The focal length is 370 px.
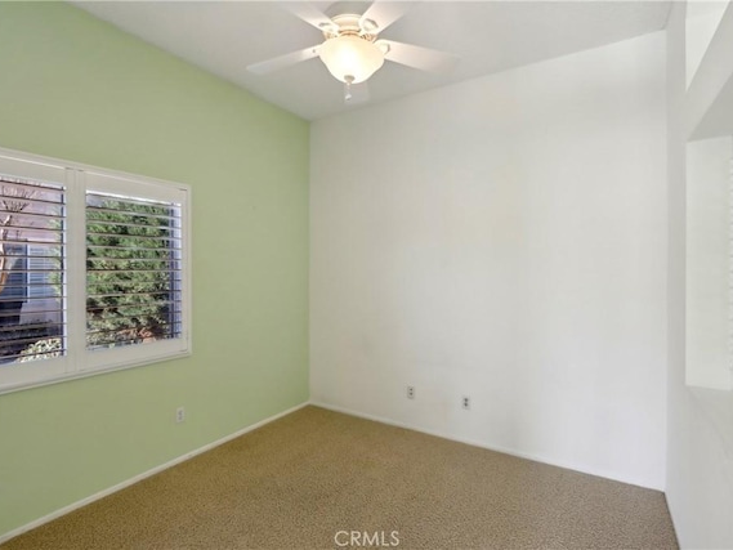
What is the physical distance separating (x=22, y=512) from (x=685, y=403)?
11.4 ft

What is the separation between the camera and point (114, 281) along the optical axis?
7.58 feet

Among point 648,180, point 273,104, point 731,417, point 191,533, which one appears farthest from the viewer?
point 273,104

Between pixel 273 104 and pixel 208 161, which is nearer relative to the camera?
pixel 208 161

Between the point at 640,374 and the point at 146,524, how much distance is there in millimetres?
3132

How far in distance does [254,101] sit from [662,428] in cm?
391

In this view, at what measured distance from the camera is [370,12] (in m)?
1.57

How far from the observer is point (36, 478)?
198cm

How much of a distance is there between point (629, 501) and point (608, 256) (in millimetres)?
1516

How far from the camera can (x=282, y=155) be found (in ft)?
11.8

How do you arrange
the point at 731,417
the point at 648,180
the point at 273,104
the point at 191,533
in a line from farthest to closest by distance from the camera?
the point at 273,104 > the point at 648,180 > the point at 191,533 > the point at 731,417

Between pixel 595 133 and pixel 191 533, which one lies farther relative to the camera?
pixel 595 133

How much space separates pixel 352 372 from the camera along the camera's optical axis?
3.68 m

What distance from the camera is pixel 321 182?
3.84 m

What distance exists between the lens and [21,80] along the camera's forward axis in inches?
75.1

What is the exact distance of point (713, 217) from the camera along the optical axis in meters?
1.74

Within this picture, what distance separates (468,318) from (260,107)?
2.60 m

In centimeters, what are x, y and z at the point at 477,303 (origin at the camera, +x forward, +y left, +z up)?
(304, -88, -23)

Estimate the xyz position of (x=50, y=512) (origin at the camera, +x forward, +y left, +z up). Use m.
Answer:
(2.04, 1.79, -1.34)

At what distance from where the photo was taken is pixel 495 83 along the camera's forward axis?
297 centimetres

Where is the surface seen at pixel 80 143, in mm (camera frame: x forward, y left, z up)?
(2151, 1705, 781)

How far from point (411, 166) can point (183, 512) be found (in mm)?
3004

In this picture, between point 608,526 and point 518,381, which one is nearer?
point 608,526
